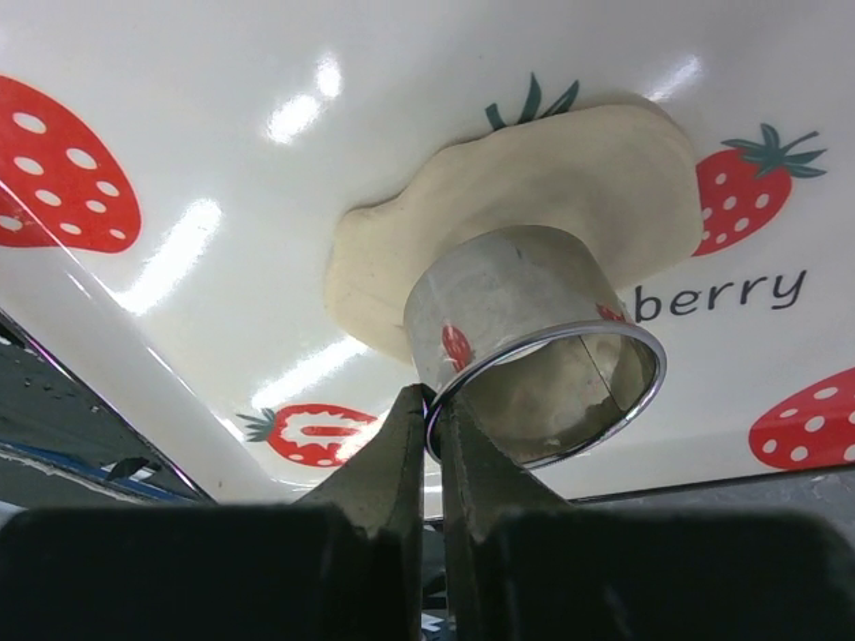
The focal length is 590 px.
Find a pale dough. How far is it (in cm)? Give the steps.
Position in the image: (585, 171)
Endpoints: (325, 290), (693, 164)
Span in the image = sqrt((693 - 325)^2 + (290 - 164)^2) = 389 px
Real span ≈ 10.4 cm
Distance = focal length * real span / span in the image = 590 * 10.4 / 389 = 15.8 cm
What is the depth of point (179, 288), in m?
0.18
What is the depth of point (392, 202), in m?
0.15
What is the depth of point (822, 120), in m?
0.14
